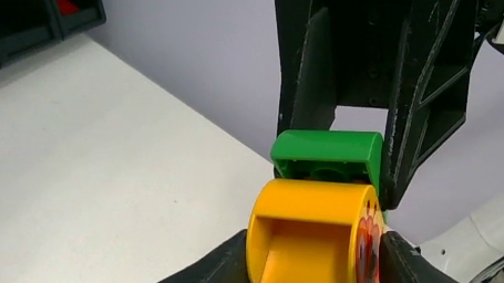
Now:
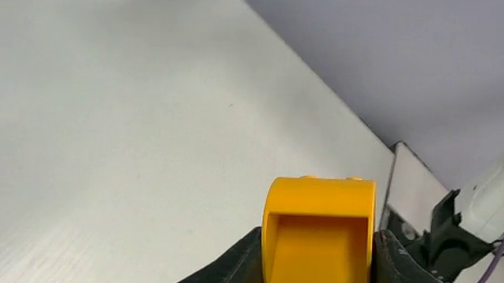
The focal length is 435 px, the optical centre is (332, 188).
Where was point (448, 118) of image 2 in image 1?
hidden
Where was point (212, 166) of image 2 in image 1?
[160, 263]
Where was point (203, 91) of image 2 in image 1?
[144, 191]
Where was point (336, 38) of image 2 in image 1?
[270, 116]
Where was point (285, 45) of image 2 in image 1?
[222, 131]
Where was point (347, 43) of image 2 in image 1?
hidden
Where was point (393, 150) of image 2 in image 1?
hidden
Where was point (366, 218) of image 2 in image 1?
moved
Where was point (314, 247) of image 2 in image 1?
moved
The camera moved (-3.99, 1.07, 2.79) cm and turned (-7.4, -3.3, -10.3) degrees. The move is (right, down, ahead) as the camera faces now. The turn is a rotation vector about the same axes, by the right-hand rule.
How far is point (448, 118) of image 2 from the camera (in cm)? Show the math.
Match in image 1: hidden, so can't triangulate
Depth by eye ≈ 77.4 cm
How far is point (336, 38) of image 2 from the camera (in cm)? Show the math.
Match in image 1: (270, 116)
Lens distortion: small
Corrected for the turn = (270, 116) rotated by (7.4, 3.3, 10.3) degrees = (313, 49)
Shift in x = 313 - 336 = -23 px
Pixels from centre = 313 - 332 = -19 px
Depth = (focal length · move right - pixels from centre · move ahead) / shift = (435 · (-3.99) - (-19) · 2.79) / (-23) = (-1735.65 - (-53.01)) / (-23) = -1682.64 / (-23) = 73.2 cm
